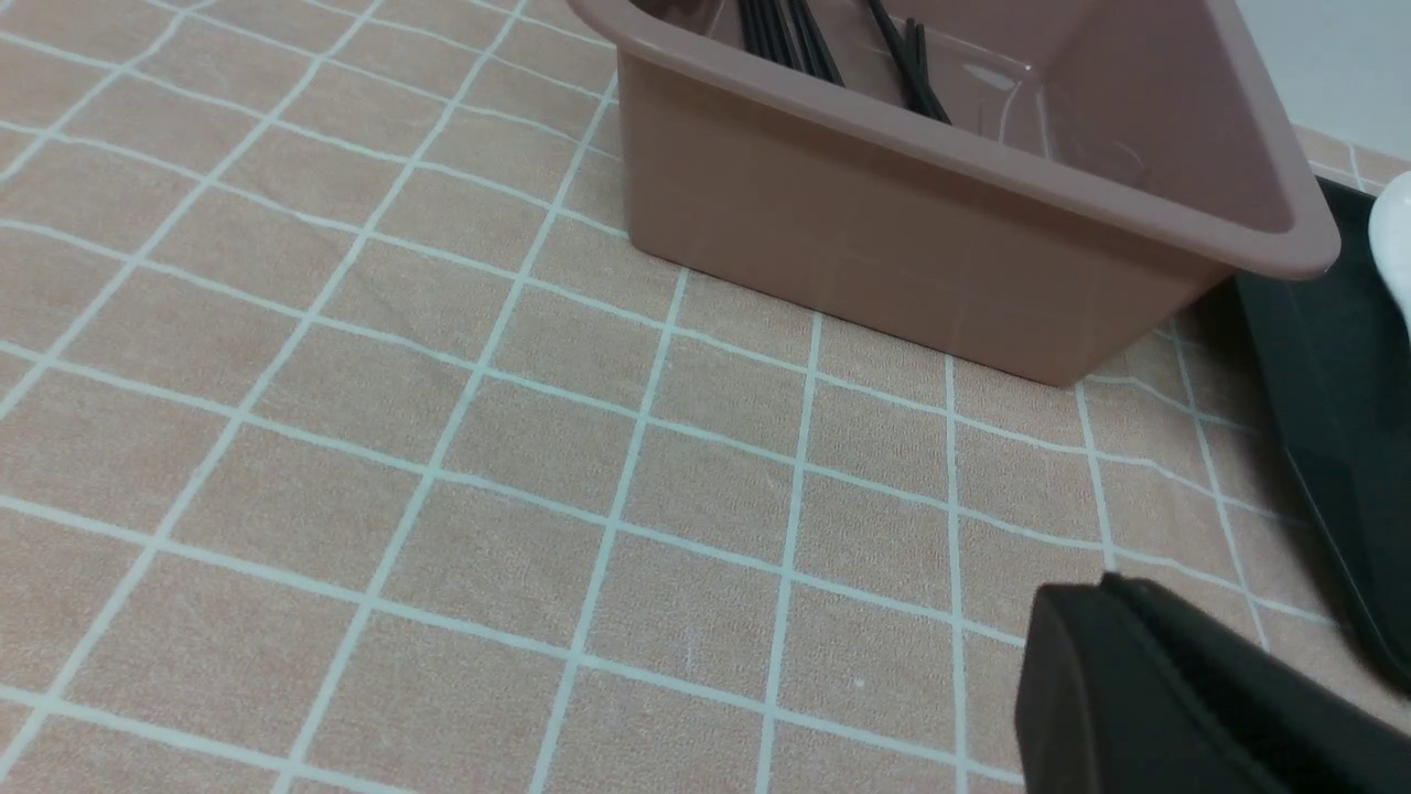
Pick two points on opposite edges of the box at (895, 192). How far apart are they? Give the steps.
Physical size ~ 21.1 cm
Endpoints: (623, 192), (1321, 192)
Size in the image = 1321 - 623 = 698 px
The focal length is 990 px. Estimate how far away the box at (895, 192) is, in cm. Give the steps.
Distance from the camera = focal length * physical size / size in the image = 990 * 21.1 / 698 = 29.9 cm
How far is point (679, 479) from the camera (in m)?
0.27
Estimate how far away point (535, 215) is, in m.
0.33
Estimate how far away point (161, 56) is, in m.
0.33
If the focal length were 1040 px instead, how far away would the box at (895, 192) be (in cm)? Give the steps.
Distance from the camera = focal length * physical size / size in the image = 1040 * 21.1 / 698 = 31.4 cm
